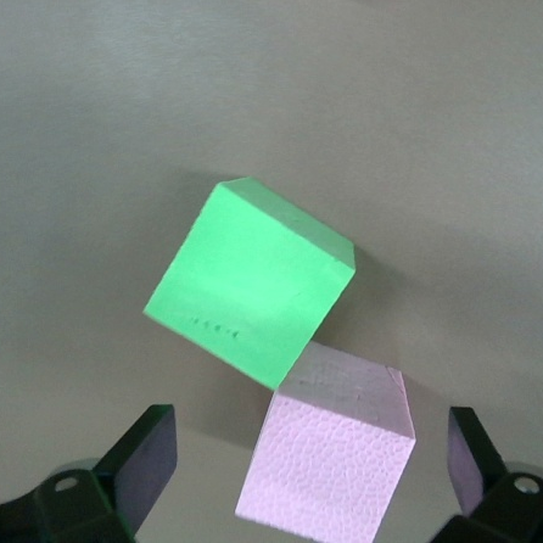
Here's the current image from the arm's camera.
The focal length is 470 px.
If the photo were a map with north at the top, would the green block at (257, 274) be south of the pink block at (335, 442)?
A. yes
B. no
Answer:
B
In OpenGL-style texture coordinates with v = 0 at the bottom of the image, which has the smaller v, the pink block at (335, 442) or the green block at (257, 274)?
A. the pink block
B. the green block
Answer:
A
